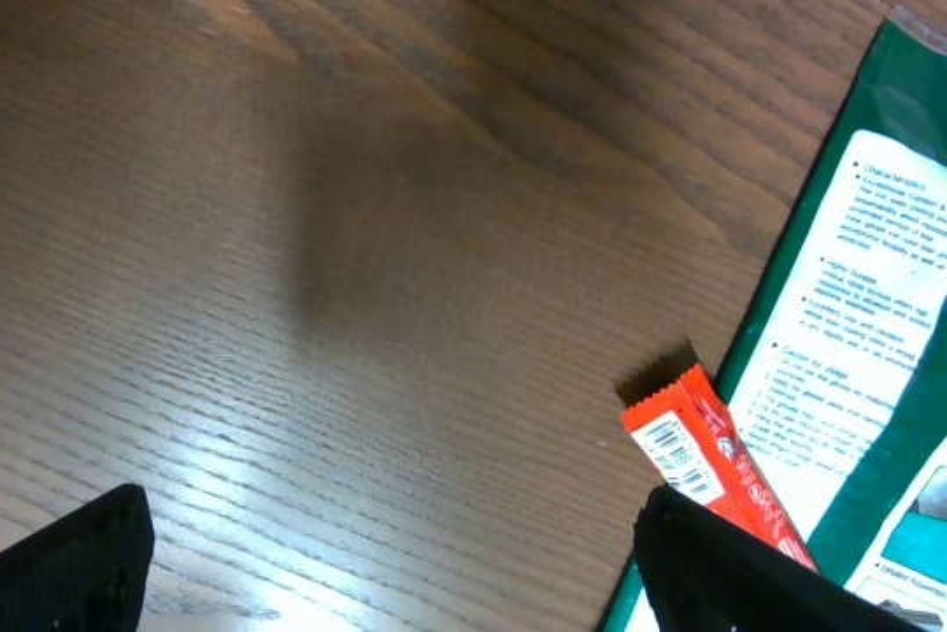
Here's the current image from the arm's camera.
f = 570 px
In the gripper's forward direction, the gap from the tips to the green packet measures 9.5 cm.
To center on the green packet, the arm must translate right.
